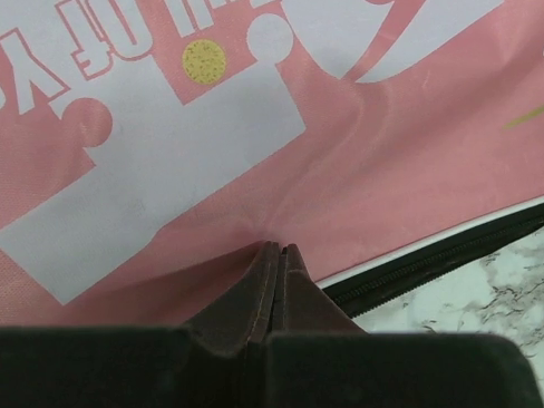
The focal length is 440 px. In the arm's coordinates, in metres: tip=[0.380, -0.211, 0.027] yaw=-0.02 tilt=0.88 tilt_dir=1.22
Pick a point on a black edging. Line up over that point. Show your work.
Black edging: pixel (381, 283)
Spot straight below the gripper: (274, 251)
Error right in the picture ~ 0.044 m
Error up in the picture ~ -0.016 m
Picture right, in the arm's axes = (cos(yaw), sin(yaw)) = (cos(-0.02), sin(-0.02)) = (1.000, -0.020)
Picture up, in the arm's axes = (-sin(yaw), cos(yaw)) = (0.020, 1.000)
Move = error right * picture right + error up * picture up = 0.044 * (1.000, -0.020) + (-0.016) * (0.020, 1.000) = (0.044, -0.017) m
New position = tip + move = (0.380, -0.211) + (0.044, -0.017) = (0.424, -0.228) m
Length of the move = sqrt(0.044**2 + (-0.017)**2) = 0.047 m
Already lined up (within 0.02 m)? 0.047 >= 0.02, so no
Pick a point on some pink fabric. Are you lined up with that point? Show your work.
Pink fabric: pixel (339, 165)
Spot straight below the gripper: (274, 251)
Error right in the picture ~ 0.023 m
Error up in the picture ~ 0.029 m
Picture right, in the arm's axes = (cos(yaw), sin(yaw)) = (cos(-0.02), sin(-0.02)) = (1.000, -0.020)
Picture up, in the arm's axes = (-sin(yaw), cos(yaw)) = (0.020, 1.000)
Move = error right * picture right + error up * picture up = 0.023 * (1.000, -0.020) + 0.029 * (0.020, 1.000) = (0.024, 0.029) m
New position = tip + move = (0.380, -0.211) + (0.024, 0.029) = (0.404, -0.182) m
Length of the move = sqrt(0.024**2 + 0.029**2) = 0.038 m
Lined up (within 0.02 m)? 0.038 >= 0.02, so no
